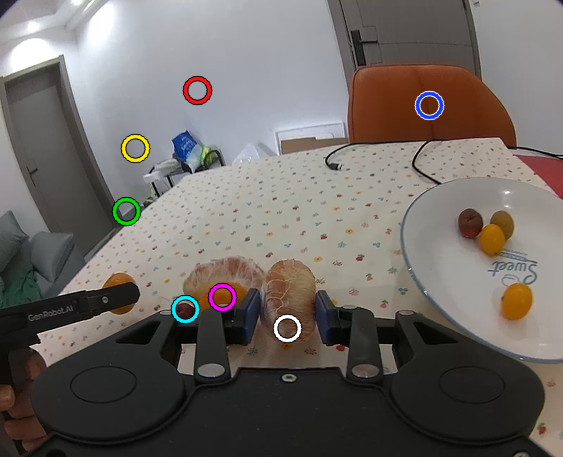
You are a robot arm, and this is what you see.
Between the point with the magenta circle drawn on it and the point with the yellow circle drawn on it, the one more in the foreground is the point with the magenta circle drawn on it.
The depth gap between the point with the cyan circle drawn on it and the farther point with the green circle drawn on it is 225.5 cm.
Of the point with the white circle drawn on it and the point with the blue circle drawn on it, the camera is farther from the point with the blue circle drawn on it.
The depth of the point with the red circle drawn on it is 162.1 cm.
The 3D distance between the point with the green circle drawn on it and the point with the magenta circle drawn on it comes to 287.2 cm.
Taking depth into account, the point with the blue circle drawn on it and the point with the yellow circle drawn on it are 235.5 cm apart.
